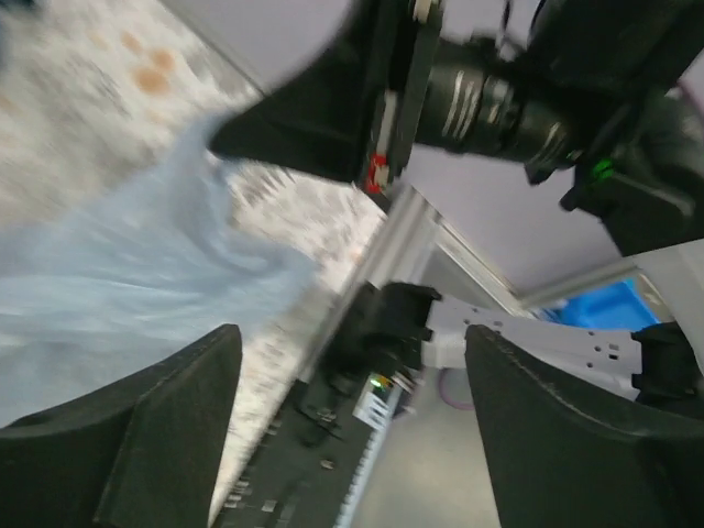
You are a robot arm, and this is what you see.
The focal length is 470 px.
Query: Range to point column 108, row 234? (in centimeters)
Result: 47.6 cm.
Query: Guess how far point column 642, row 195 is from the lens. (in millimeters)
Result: 245 mm.
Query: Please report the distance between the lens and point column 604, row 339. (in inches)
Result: 17.0 in.
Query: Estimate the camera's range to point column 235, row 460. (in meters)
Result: 0.469 m.
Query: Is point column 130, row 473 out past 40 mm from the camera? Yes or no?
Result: Yes.
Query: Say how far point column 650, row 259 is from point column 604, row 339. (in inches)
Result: 6.7 in.
